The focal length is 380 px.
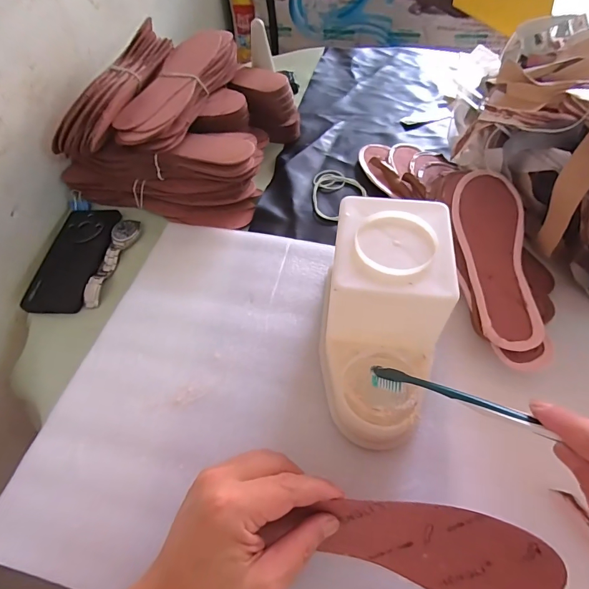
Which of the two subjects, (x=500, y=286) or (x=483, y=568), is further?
(x=500, y=286)

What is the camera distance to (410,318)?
0.31m

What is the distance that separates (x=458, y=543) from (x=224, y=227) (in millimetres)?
408

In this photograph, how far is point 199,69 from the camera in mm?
509

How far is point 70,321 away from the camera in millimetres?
441

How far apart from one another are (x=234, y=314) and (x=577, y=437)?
30.3 centimetres

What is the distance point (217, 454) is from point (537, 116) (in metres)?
0.46

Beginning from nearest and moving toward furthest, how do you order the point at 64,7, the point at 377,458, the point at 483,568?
the point at 483,568 → the point at 377,458 → the point at 64,7

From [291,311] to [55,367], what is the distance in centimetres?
27.9

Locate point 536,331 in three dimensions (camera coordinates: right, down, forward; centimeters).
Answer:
(22.8, 3.4, 35.3)

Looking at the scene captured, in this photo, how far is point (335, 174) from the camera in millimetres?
549

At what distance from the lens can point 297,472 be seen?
0.897ft

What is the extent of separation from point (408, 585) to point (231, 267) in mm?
335

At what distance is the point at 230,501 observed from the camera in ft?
0.76

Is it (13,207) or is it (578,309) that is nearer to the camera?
(578,309)

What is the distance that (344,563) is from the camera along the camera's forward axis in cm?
27.7

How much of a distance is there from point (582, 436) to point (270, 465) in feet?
0.64

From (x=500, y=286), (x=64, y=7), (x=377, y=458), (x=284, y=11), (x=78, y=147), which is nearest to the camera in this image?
(x=377, y=458)

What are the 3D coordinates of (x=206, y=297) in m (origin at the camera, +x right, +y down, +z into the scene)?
(-0.099, 0.004, 0.419)

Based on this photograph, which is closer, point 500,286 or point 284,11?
point 500,286

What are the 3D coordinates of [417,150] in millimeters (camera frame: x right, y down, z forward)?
(184, -216, 561)

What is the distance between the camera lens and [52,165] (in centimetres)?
51.9

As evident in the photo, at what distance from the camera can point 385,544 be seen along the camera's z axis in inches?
10.66
